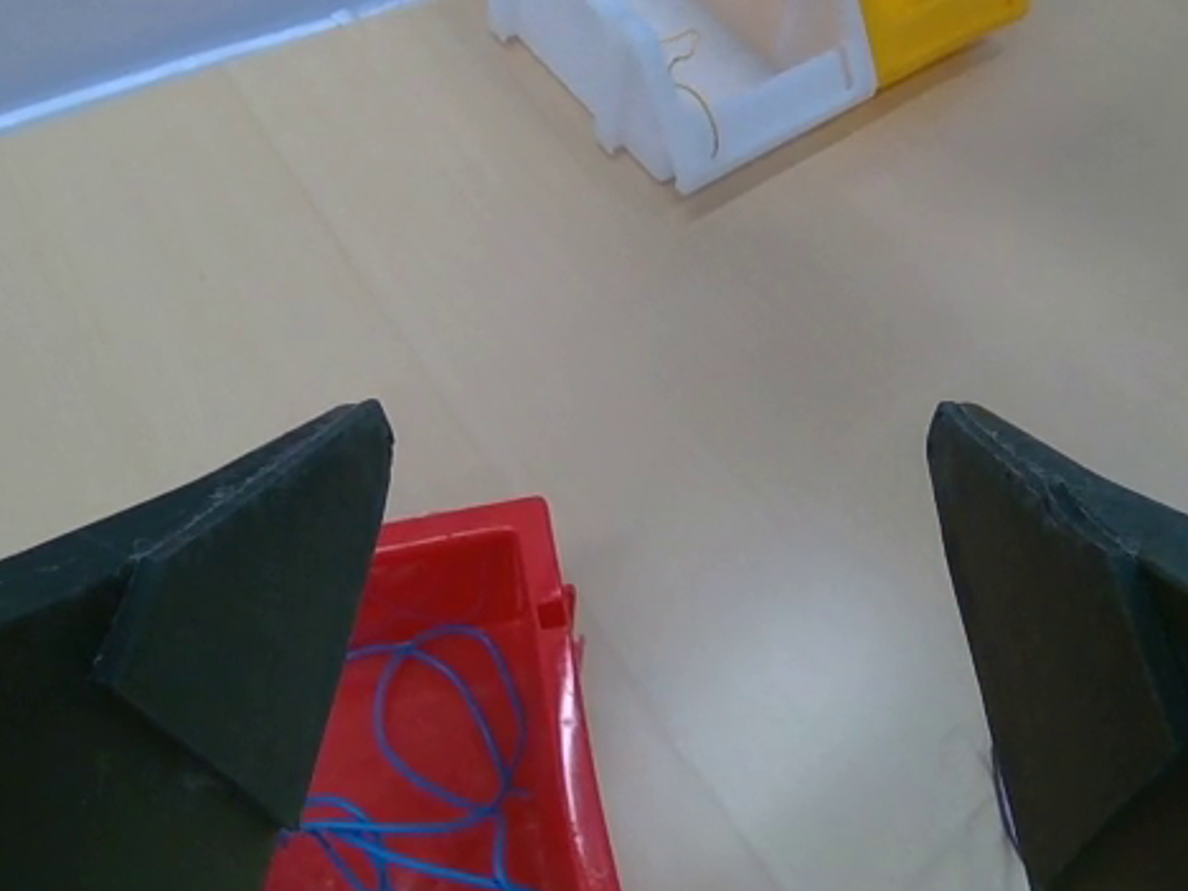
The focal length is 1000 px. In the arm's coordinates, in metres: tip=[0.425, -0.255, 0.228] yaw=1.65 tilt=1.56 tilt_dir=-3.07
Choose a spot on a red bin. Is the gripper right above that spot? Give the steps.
Red bin: pixel (488, 567)
Spot straight below the gripper: (598, 772)
Offset right in the picture ≈ -0.037 m
Offset up in the picture ≈ 0.040 m
Picture right, in the arm's axes = (cos(yaw), sin(yaw)) = (cos(1.65), sin(1.65)) = (-0.079, 0.997)
Picture up, in the arm's axes = (-sin(yaw), cos(yaw)) = (-0.997, -0.079)
Move = offset right × picture right + offset up × picture up = -0.037 × (-0.079, 0.997) + 0.040 × (-0.997, -0.079) = (-0.037, -0.040) m
New position = tip + move = (0.425, -0.255) + (-0.037, -0.040) = (0.388, -0.295) m
Length of the move = √((-0.037)² + (-0.040)²) = 0.054 m
Lined up (within 0.02 m)? 0.054 ≥ 0.02, so no
